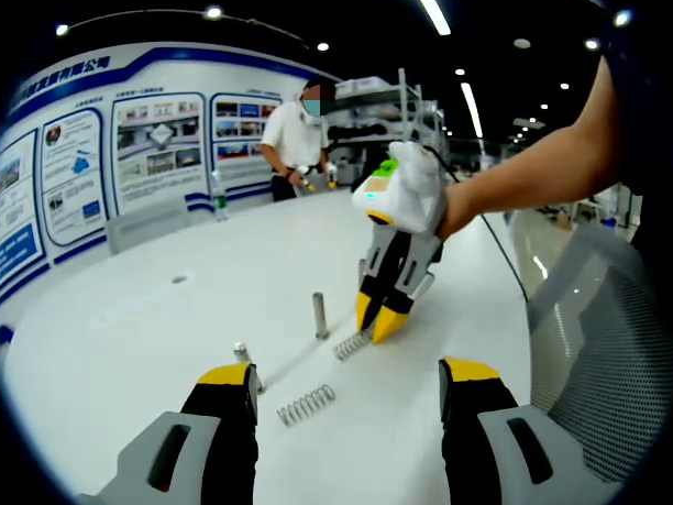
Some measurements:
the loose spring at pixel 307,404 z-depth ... 7 in
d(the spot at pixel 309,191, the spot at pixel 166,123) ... 60 in
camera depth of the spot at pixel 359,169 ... 94 in
